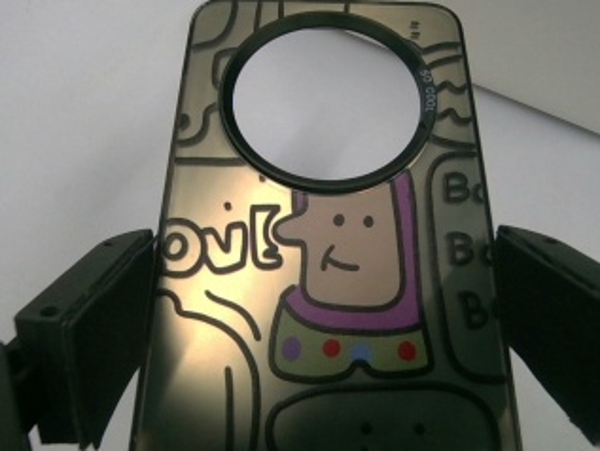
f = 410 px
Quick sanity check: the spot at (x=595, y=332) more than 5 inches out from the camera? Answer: No
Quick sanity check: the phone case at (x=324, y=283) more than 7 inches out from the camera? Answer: No
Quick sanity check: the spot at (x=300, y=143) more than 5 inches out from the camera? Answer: Yes
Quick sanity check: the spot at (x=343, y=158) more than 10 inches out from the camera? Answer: No
